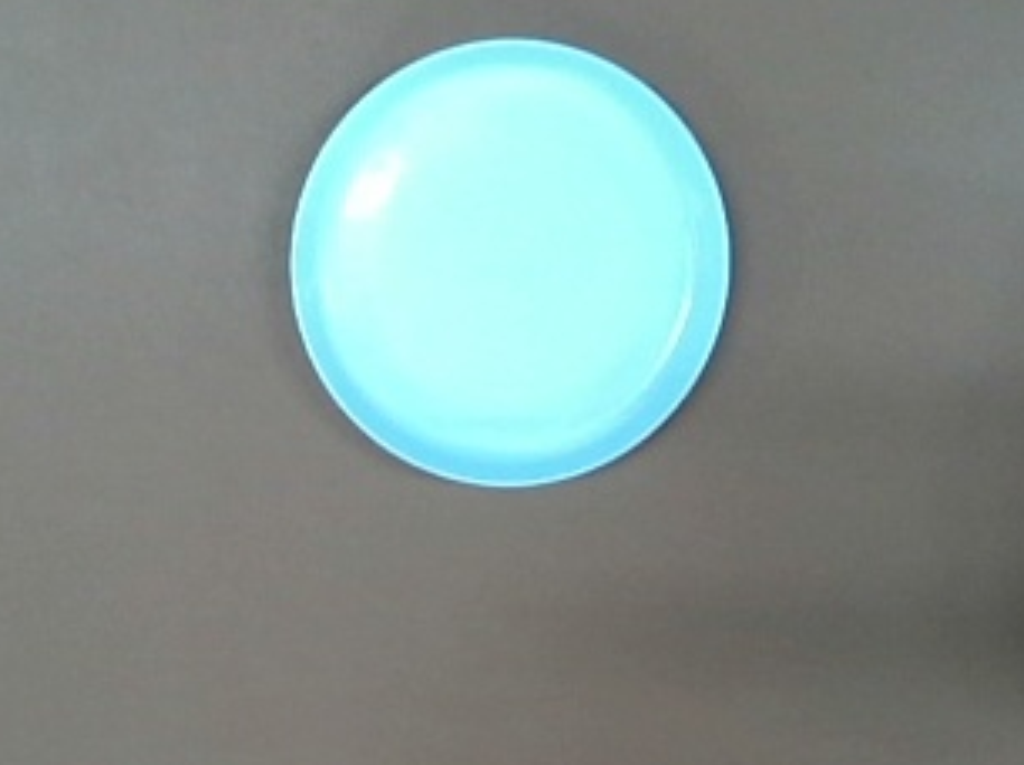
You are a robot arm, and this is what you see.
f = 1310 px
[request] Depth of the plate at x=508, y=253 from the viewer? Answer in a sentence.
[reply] The camera is separated from the plate at x=508, y=253 by 0.557 metres.
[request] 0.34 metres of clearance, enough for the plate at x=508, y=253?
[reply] Yes
